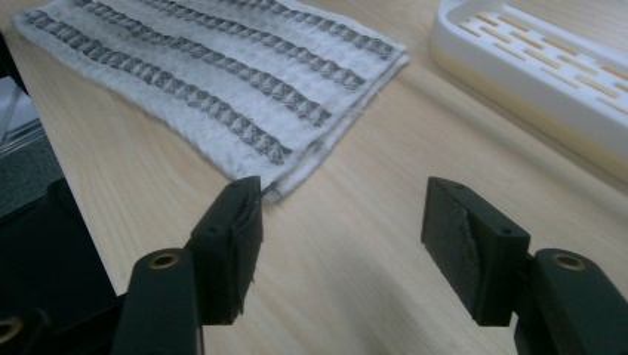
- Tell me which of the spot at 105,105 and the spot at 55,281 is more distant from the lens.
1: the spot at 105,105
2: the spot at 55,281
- 2
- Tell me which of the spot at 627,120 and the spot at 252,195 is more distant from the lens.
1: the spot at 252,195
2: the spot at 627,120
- 2
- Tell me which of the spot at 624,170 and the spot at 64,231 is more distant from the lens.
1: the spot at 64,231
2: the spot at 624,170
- 1
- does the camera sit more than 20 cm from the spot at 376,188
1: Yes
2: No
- 2
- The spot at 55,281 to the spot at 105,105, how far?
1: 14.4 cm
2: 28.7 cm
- 1
